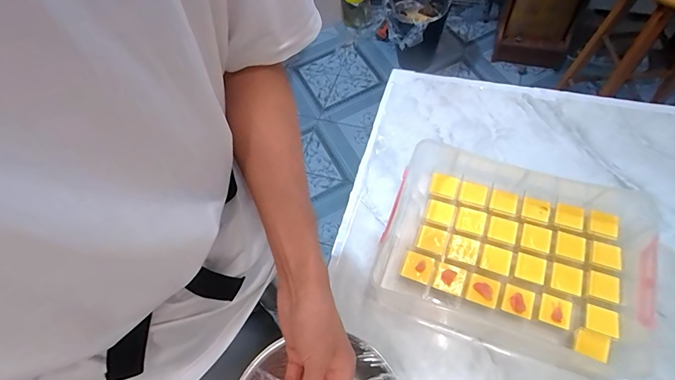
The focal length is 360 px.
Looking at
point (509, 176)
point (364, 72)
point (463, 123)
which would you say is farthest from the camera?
point (364, 72)

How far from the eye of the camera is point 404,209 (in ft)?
2.021

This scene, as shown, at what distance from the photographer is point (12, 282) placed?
8.26 inches

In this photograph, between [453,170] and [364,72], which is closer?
[453,170]

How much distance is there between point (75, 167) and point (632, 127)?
2.628ft

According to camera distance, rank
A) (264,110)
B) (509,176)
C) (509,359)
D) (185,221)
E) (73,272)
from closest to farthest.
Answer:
(73,272)
(185,221)
(264,110)
(509,359)
(509,176)

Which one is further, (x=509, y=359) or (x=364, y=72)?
(x=364, y=72)

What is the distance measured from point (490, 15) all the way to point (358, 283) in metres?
1.810

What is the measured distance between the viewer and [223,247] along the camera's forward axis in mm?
395

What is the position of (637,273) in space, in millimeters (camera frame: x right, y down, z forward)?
(402, 112, 459)

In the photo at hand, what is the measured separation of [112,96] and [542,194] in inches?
22.30

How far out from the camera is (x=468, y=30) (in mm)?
1830

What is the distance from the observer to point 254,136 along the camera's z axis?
0.378 meters

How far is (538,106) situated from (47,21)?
0.734 metres

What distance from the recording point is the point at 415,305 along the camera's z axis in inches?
21.11

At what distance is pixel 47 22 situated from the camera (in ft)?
0.567

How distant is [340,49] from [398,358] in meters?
1.694

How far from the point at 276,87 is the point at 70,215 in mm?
219

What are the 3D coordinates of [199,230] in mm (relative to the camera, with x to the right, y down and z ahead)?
(-114, 34, 310)

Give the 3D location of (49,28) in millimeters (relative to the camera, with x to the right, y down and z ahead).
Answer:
(-129, -73, 174)

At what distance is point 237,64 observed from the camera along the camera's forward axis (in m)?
0.351

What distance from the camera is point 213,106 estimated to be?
0.989 feet
